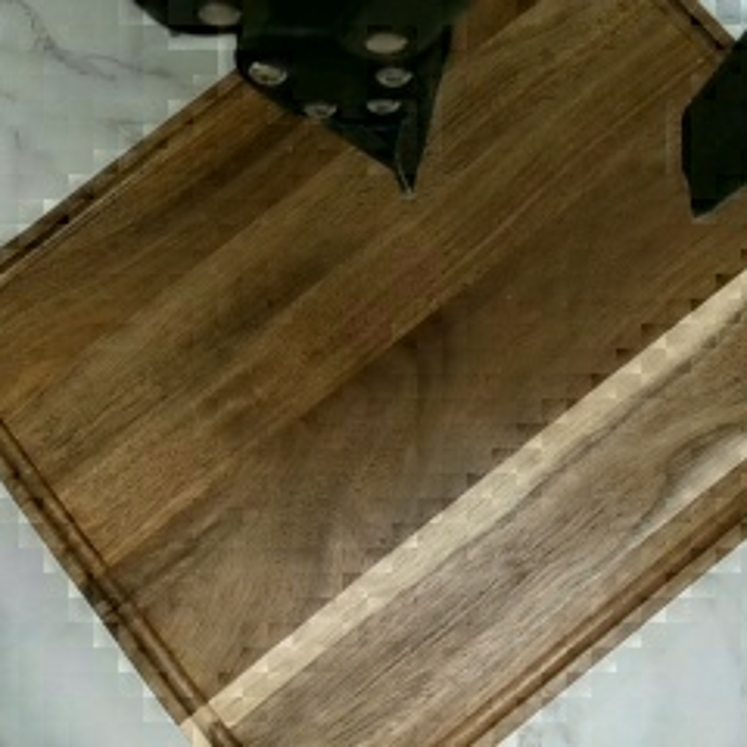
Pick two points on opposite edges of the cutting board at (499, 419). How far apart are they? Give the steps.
Physical span ≈ 31.1 cm
Opposite edges: (241, 81), (649, 615)
Apparent span = √((649 - 241)² + (615 - 81)²) = 672 px
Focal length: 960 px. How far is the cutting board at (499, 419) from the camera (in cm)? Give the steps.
Distance = focal length × physical span / apparent span = 960 × 31.1 / 672 = 44.4 cm
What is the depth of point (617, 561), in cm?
42.0
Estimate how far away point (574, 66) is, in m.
0.46
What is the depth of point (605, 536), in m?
0.42
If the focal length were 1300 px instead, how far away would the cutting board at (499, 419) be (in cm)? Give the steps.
Distance = focal length × physical span / apparent span = 1300 × 31.1 / 672 = 60.2 cm
